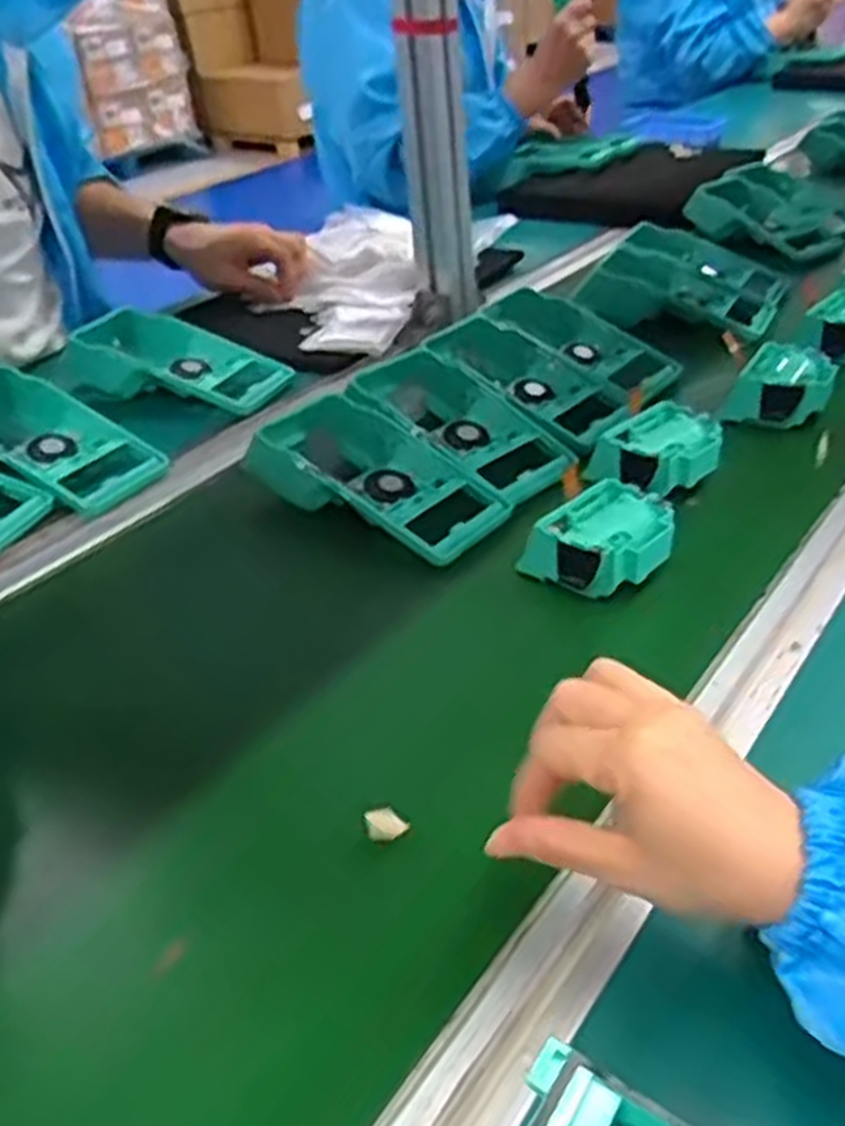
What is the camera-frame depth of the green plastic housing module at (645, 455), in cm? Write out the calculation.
Opposite edges: (592, 450), (721, 449)
Real span parallel to the image plane: about 9.0 cm
Apparent span = sqrt((721 - 592)^2 + (450 - 449)^2) = 129 px
Focal length: about 970 px
Distance from the camera = focal length * real span / apparent span = 970 * 9.0 / 129 = 67.7 cm
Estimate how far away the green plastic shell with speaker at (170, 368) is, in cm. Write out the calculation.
Opposite edges: (80, 329), (284, 392)
Real span parallel to the image plane: about 18.1 cm
Apparent span = sqrt((284 - 80)^2 + (392 - 329)^2) = 214 px
Distance from the camera = focal length * real span / apparent span = 970 * 18.1 / 214 = 82.0 cm
